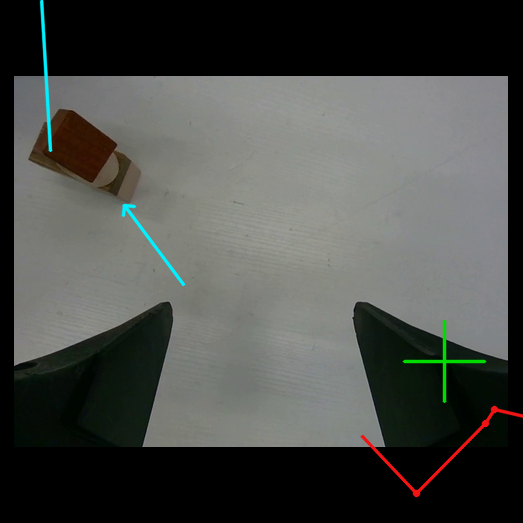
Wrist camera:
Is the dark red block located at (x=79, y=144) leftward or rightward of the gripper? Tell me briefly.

Should be left.

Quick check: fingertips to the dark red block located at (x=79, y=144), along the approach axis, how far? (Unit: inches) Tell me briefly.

I'd say 3 inches.

